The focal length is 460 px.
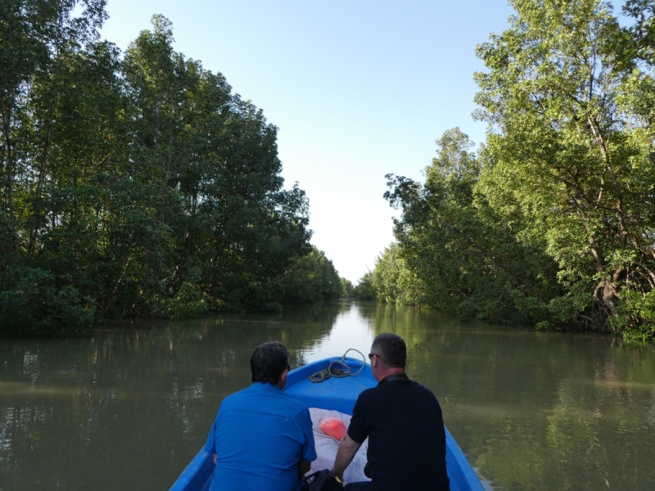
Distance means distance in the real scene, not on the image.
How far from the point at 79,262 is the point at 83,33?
690 centimetres

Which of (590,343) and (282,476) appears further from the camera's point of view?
(590,343)

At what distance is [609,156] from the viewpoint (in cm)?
1540

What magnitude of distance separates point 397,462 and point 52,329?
13262mm

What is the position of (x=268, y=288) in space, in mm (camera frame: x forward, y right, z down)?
(27500, -3534, 2559)

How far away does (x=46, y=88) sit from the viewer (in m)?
13.1

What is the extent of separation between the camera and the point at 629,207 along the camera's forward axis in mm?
16031

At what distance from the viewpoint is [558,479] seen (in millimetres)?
4211

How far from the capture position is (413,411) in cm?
215

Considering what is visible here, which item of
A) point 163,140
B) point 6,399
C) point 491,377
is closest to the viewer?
point 6,399

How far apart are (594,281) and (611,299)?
3.57ft

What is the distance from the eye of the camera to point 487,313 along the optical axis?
2206cm

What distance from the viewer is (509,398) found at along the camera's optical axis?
7.38 metres

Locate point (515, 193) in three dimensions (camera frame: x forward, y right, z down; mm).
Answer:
(18234, 7417, -2052)

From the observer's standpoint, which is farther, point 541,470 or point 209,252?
point 209,252

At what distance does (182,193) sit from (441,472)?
22689mm

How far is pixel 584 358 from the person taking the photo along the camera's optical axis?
11891mm

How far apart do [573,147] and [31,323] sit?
55.3 feet

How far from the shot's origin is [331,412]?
4477mm

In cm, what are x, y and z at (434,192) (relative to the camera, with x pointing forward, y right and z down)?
(2319, 536, -265)

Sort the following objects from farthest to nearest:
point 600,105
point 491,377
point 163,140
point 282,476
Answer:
point 163,140 > point 600,105 > point 491,377 > point 282,476

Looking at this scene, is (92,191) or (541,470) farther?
(92,191)

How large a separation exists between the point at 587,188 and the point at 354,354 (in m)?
11.0
